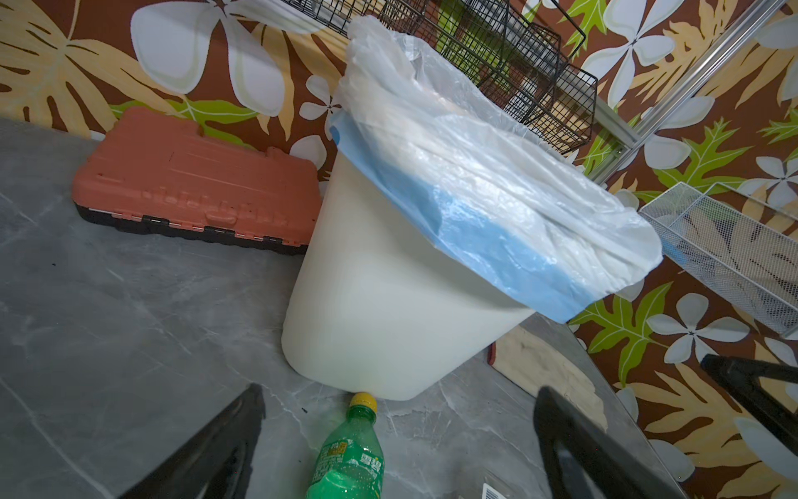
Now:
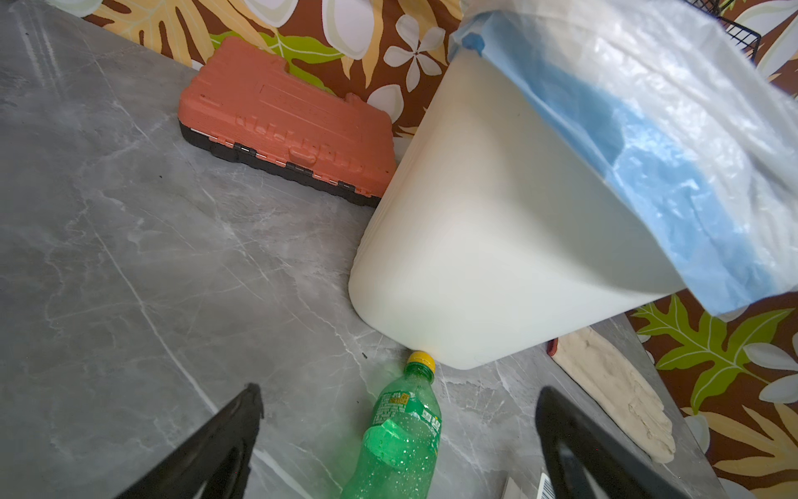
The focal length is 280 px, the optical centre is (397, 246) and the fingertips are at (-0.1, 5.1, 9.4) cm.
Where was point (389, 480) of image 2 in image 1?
out of view
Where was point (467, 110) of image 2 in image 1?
[348, 185]
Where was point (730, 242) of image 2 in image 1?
[546, 271]
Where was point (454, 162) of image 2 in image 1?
[345, 226]
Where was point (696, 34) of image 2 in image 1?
[478, 134]
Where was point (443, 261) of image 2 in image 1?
[357, 310]
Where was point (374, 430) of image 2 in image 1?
[314, 488]
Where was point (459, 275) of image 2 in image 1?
[374, 319]
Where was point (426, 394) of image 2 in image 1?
[366, 436]
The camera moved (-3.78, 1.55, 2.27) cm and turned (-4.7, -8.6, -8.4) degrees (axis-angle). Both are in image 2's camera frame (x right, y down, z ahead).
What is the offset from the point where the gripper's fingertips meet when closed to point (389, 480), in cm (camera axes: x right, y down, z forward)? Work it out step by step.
Match in image 1: out of view, so can't triangulate
Depth: about 19.6 cm
Right of the camera: about -0.6 cm
Down from the camera: about 15.3 cm
From the fingertips = (right, down, depth) - fingertips = (-0.6, 15.3, 19.6) - (-0.1, 5.1, 9.4) = (-0.5, 10.2, 10.2) cm
Would the fingertips close on that exact spot? no
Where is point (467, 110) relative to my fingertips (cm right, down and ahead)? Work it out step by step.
Match in image 1: (348, 185)
Lens distortion: small
Corrected for the turn = (348, 185) rotated by (4.7, 8.6, 8.4) degrees = (401, 158)
Disparity in x = 401 - 467 = -66 px
Pixels from centre = 401 - 397 = 4 px
Depth = (focal length * move right - pixels from centre * move ahead) / disparity = (280 * (-3.78) - 4 * 2.27) / (-66) = (-1058.4 - 9.08) / (-66) = -1067.48 / (-66) = 16.2 cm
Right of the camera: about 4.0 cm
Down from the camera: about -7.4 cm
From the fingertips = (right, down, depth) - fingertips = (4.0, -7.4, 16.2) - (-0.1, 5.1, 9.4) = (4.1, -12.5, 6.8) cm
Would the fingertips close on that exact spot? no
